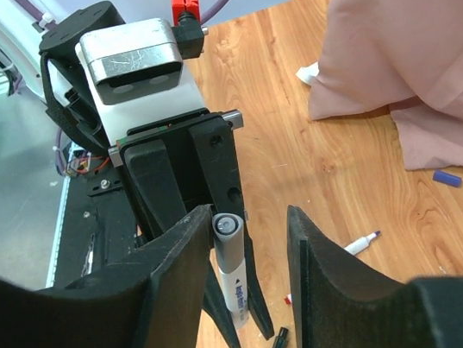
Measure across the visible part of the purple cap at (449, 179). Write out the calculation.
Actual size ≈ 3.3 cm
Edge pixels: (433, 174), (461, 183)
Size in pixels = sqrt((461 - 433)^2 + (183 - 174)^2) = 29 px
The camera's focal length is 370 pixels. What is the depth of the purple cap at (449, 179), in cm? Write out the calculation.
Distance from the camera = focal length * actual size / size in pixels = 370 * 3.3 / 29 = 42.1 cm
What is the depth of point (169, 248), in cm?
9.8
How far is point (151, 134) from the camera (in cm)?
20.2
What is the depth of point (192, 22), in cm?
18.8
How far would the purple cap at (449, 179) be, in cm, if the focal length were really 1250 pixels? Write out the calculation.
Distance from the camera = focal length * actual size / size in pixels = 1250 * 3.3 / 29 = 142.2 cm
